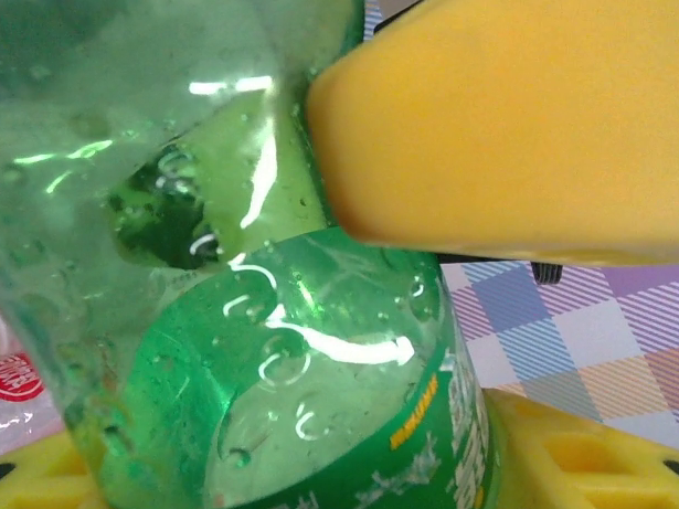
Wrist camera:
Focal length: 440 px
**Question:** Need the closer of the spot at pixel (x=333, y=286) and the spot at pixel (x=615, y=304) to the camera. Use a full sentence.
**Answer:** Looking at the spot at pixel (x=333, y=286) and the spot at pixel (x=615, y=304), what sits nearer the lens is the spot at pixel (x=333, y=286).

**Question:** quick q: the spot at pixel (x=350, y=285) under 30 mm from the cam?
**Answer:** no

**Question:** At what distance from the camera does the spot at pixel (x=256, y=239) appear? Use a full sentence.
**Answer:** Along the camera's viewing axis, the spot at pixel (x=256, y=239) is 63 mm out.

